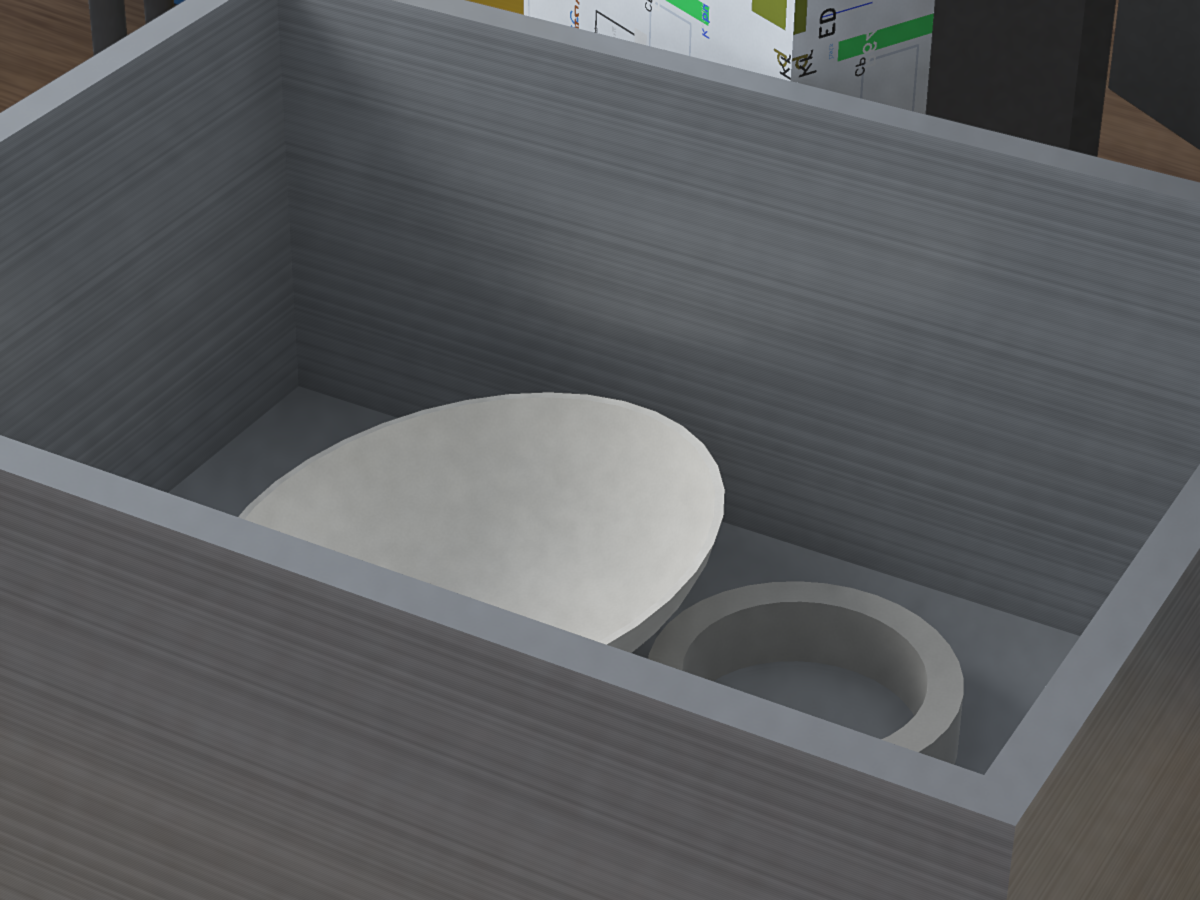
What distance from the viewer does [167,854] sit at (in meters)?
0.763

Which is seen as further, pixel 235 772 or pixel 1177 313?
pixel 1177 313

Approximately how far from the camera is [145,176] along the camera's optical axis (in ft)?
3.089

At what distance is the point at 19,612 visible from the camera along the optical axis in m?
0.744

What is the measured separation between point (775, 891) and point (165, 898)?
19.7 centimetres

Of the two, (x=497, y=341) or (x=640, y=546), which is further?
(x=497, y=341)

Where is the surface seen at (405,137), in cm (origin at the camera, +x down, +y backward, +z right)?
(-10.7, -98.3, -6.7)

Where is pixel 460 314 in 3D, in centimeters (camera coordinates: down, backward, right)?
(-4.8, -101.0, -4.9)

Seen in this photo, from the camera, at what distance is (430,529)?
970 mm

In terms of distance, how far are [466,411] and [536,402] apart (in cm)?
2.5

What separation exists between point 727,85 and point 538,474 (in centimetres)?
15.3

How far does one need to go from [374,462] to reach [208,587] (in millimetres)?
276

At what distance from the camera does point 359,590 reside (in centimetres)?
67.8

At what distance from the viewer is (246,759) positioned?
727mm

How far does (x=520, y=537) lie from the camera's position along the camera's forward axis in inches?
37.94

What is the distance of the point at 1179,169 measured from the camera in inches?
107.53

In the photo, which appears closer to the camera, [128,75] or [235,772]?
[235,772]

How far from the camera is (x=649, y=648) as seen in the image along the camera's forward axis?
0.936 meters

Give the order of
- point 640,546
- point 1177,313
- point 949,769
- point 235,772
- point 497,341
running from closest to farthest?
point 949,769
point 235,772
point 1177,313
point 640,546
point 497,341

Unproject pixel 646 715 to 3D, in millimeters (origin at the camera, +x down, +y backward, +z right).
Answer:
(60, -649, 11)

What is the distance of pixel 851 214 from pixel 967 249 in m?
0.040

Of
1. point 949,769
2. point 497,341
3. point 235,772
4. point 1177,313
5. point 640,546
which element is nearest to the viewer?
point 949,769

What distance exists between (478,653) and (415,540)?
0.304 metres
